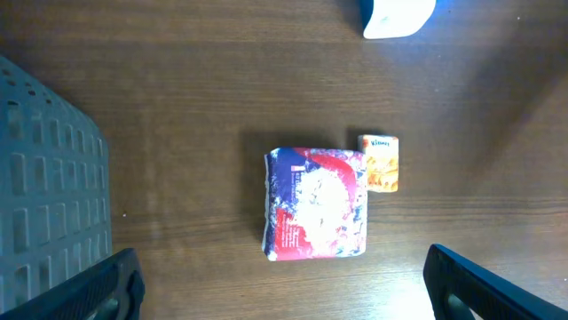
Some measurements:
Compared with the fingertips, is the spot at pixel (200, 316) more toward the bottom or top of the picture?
bottom
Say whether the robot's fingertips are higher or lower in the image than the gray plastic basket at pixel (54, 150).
lower
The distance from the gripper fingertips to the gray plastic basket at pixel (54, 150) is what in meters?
0.249 m
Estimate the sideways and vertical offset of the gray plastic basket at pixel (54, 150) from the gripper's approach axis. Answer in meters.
left: 0.196 m, down: 0.027 m
